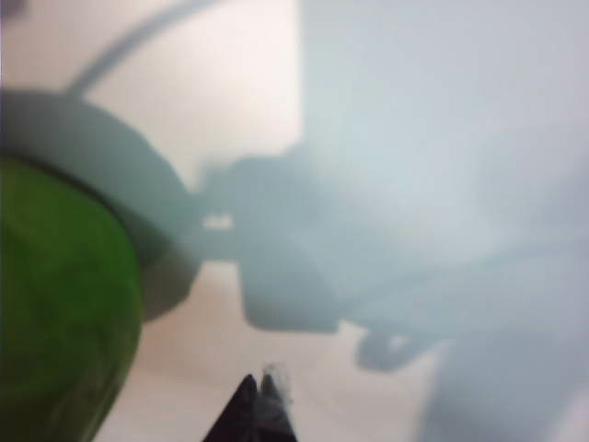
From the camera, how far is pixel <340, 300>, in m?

~0.136 metres

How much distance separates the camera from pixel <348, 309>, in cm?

~13.8 centimetres

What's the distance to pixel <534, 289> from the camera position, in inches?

~5.1 inches

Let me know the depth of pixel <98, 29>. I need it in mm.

~95 millimetres

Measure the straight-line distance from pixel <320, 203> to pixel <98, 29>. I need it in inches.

~2.7 inches

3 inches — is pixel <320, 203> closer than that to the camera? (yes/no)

no

